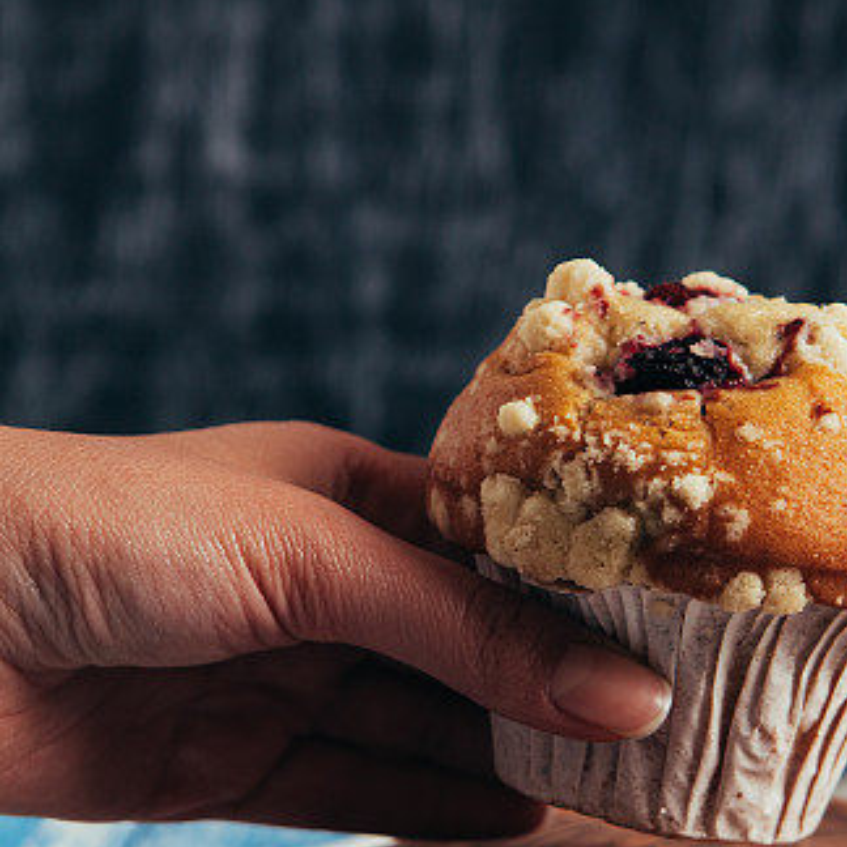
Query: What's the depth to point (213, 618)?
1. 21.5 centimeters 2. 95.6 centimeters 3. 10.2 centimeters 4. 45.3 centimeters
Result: 4
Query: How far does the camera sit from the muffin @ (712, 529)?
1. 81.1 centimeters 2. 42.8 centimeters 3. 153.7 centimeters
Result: 2
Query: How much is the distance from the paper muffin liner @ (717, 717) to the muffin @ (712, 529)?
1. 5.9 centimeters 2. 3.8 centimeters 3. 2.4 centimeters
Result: 2
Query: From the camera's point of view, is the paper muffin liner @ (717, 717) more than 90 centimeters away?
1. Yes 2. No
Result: 2
